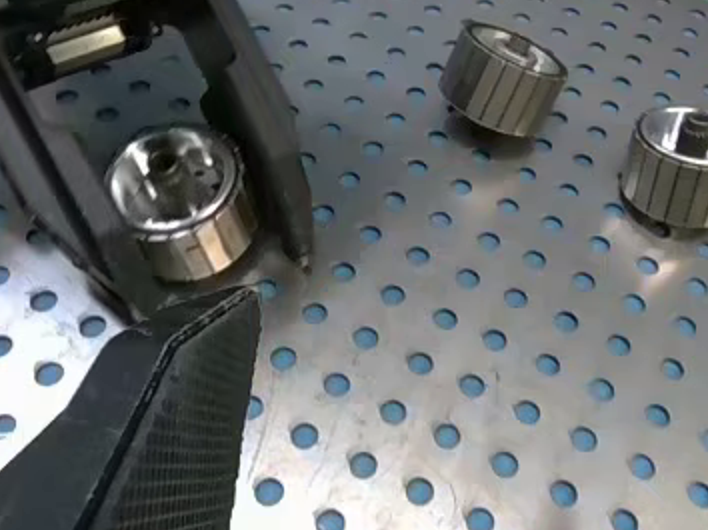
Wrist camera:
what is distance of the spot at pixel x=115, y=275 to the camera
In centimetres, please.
approximately 18.4 cm

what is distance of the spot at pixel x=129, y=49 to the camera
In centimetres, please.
approximately 20.5 cm

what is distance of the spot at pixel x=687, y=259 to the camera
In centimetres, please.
approximately 22.5 cm

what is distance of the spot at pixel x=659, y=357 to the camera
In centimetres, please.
approximately 20.5 cm

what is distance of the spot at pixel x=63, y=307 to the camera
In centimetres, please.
approximately 20.4 cm

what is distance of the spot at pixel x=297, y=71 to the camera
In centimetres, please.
approximately 26.2 cm

